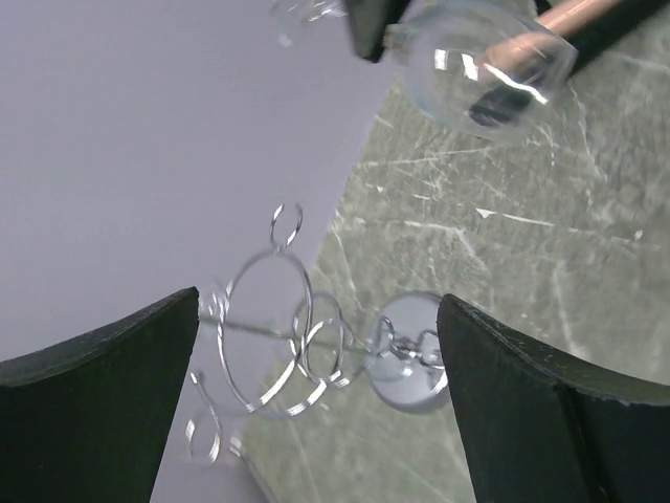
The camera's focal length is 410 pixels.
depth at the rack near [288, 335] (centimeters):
71.7
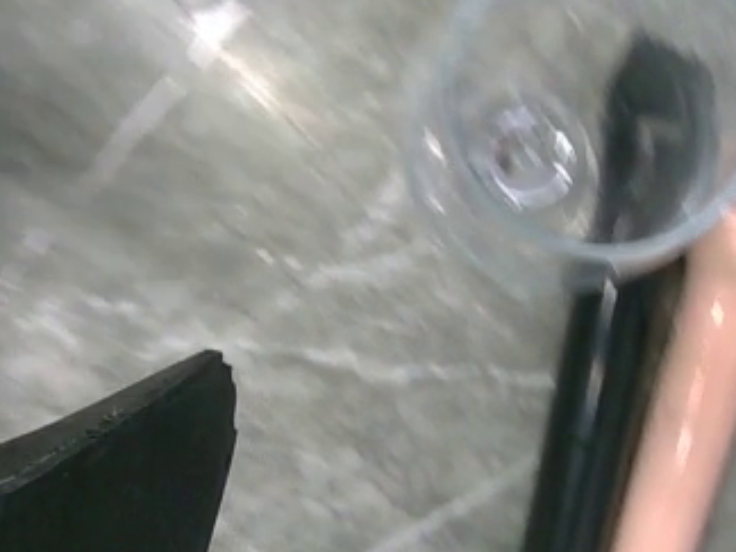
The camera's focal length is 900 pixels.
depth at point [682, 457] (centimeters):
32.4
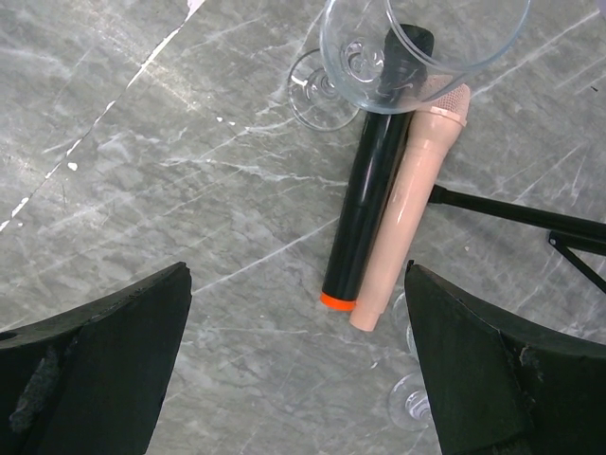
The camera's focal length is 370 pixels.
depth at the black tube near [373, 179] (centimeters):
31.5
